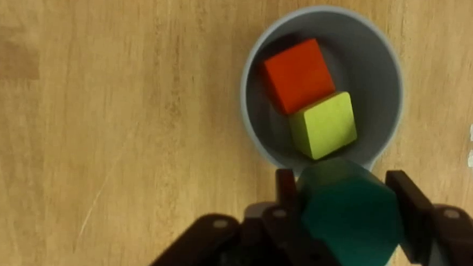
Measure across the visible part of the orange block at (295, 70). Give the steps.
Real size: about 3.4 cm
Opposite edges: (285, 49), (311, 104)
Size in pixels = sqrt((311 - 285)^2 + (104 - 49)^2) = 61 px
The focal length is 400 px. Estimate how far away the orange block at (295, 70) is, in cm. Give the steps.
Distance = focal length * real size / size in pixels = 400 * 3.4 / 61 = 22.3 cm
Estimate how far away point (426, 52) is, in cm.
27.0
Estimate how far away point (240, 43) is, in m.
0.244
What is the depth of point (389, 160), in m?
0.274
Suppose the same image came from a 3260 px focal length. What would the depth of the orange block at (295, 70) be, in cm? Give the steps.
Distance = focal length * real size / size in pixels = 3260 * 3.4 / 61 = 181.7 cm
